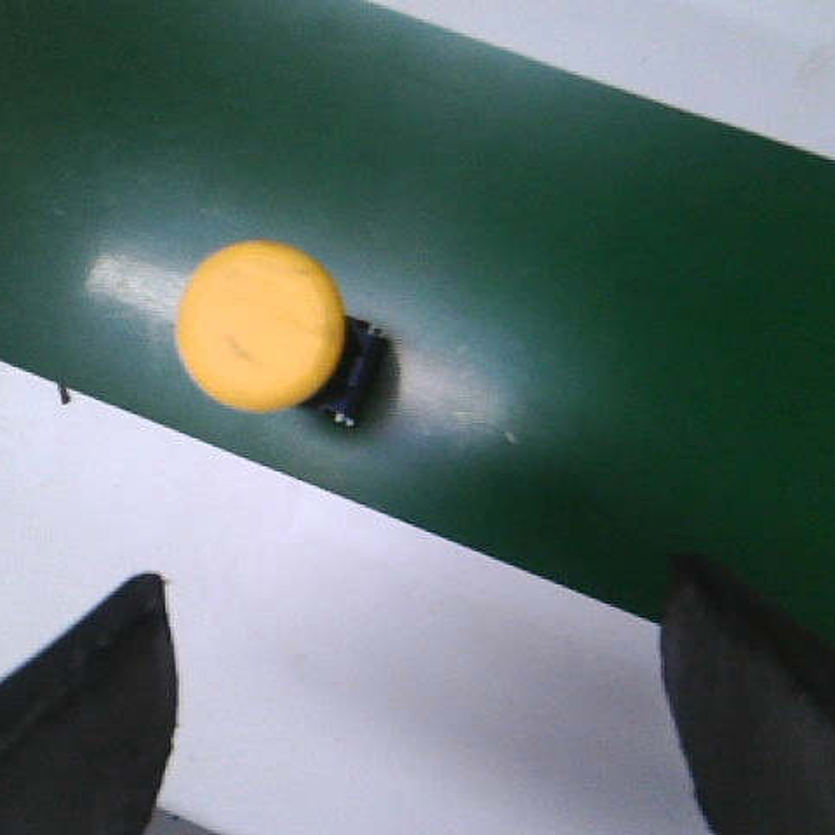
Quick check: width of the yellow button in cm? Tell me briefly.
Something like 3.7 centimetres.

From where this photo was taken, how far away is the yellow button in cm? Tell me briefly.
About 18.7 centimetres from the camera.

